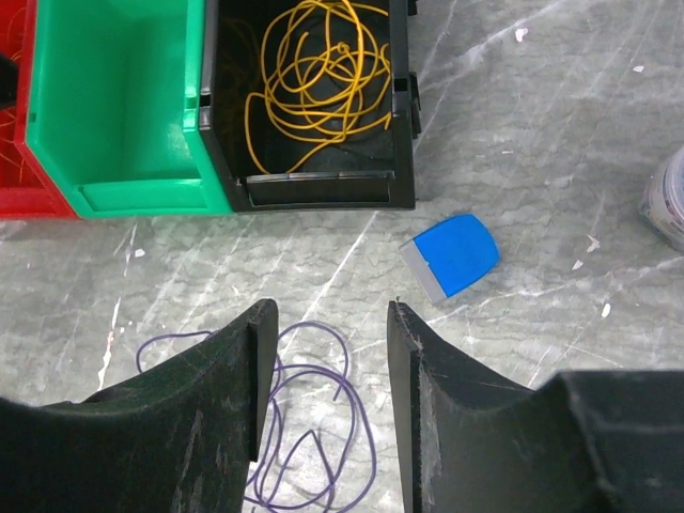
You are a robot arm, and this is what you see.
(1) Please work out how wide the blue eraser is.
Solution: Approximately 2.0 inches
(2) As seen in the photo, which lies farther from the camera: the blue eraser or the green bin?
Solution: The green bin
